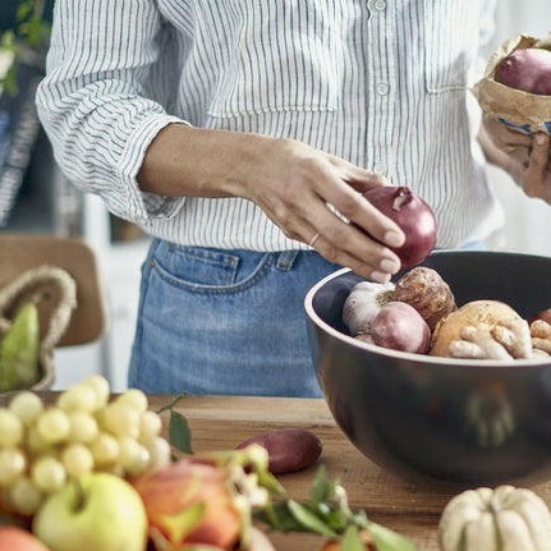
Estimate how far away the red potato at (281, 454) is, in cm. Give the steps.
Edges: (238, 447), (318, 437)
True span ≈ 7.9 cm
Span in the image = √((318 − 238)² + (447 − 437)²) = 81 px
Focal length ≈ 930 px
Depth = focal length × true span / span in the image = 930 × 7.9 / 81 = 90.7 cm
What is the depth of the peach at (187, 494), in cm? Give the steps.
Edges: (143, 505), (237, 505)
True span ≈ 6.5 cm
Span in the image = 237 − 143 = 94 px
Depth = focal length × true span / span in the image = 930 × 6.5 / 94 = 64.3 cm
